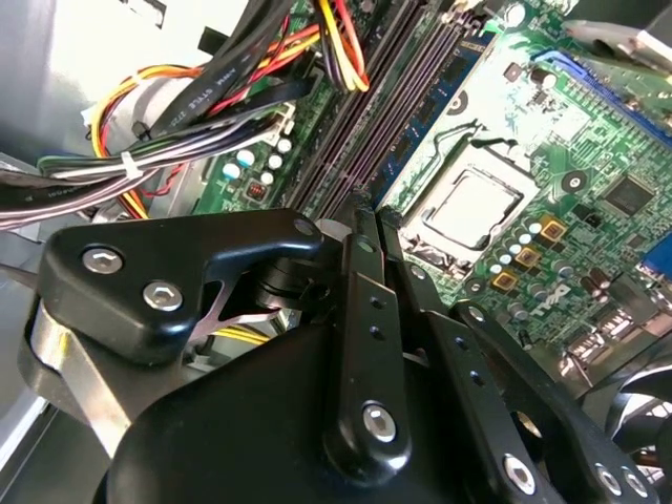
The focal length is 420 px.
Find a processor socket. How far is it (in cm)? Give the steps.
Location: (477, 194)
Endpoints: (435, 251), (505, 159)
Apparent size = √((505 - 435)² + (251 - 159)²) = 116 px
Physical size ≈ 5.6 cm
Depth = focal length × physical size / apparent size = 420 × 5.6 / 116 = 20.3 cm
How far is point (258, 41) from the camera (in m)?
0.109
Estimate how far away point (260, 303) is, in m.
0.109
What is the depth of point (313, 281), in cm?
10.7
